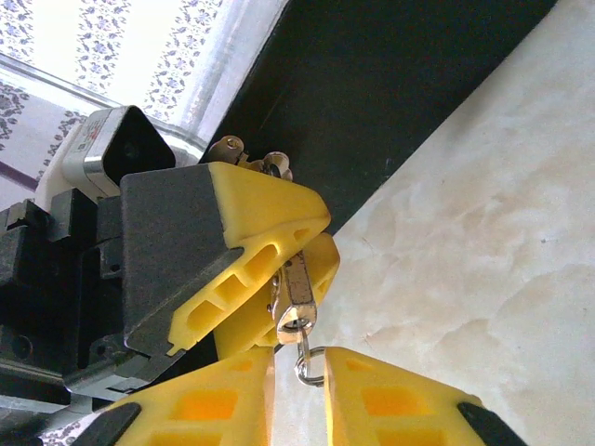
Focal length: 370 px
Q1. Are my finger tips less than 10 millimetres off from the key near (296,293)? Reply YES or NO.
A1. NO

